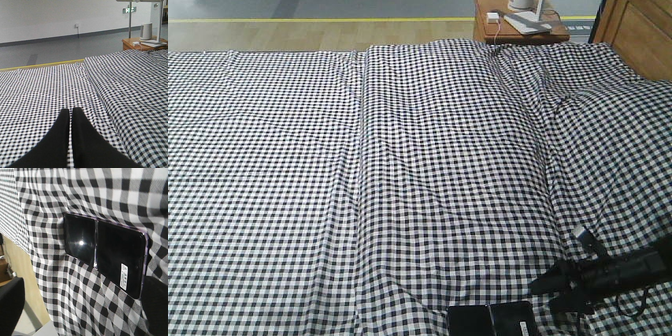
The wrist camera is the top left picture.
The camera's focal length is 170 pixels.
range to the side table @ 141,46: 174.9 centimetres
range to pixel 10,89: 115.8 centimetres
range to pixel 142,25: 189.9 centimetres
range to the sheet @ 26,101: 99.8 centimetres
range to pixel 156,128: 62.9 centimetres
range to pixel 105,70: 119.7 centimetres
